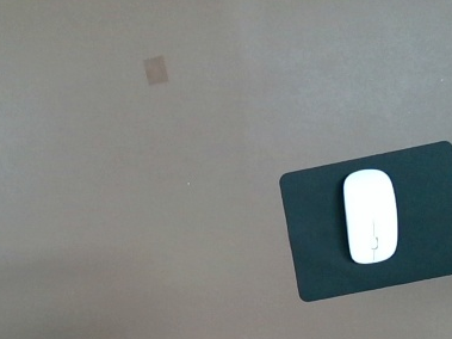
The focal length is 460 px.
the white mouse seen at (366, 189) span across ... 6 cm.
